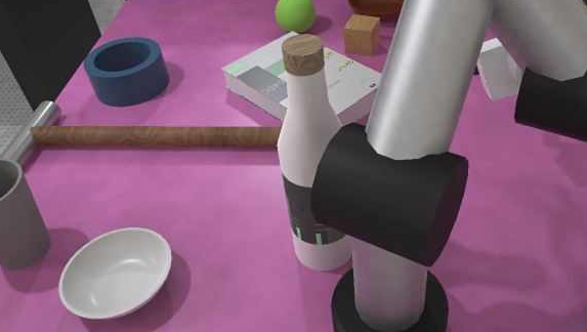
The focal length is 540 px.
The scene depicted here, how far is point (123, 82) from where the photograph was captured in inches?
28.82

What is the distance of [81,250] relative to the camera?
542 mm

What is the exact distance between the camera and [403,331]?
1.405 ft

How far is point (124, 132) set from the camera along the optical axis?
2.218 ft

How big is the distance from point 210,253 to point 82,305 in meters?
0.12

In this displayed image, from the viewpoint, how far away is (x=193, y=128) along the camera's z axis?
26.19 inches

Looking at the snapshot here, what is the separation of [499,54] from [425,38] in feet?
0.65

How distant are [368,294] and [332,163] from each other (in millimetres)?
121

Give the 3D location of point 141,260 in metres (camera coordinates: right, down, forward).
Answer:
(-0.148, 0.093, 0.553)

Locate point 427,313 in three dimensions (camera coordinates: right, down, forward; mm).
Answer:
(110, 121, 437)

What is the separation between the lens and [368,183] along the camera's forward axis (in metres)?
0.33

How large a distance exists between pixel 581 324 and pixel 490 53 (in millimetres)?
252

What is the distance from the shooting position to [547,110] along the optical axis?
0.36 meters

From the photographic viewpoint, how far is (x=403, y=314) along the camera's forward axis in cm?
41.2
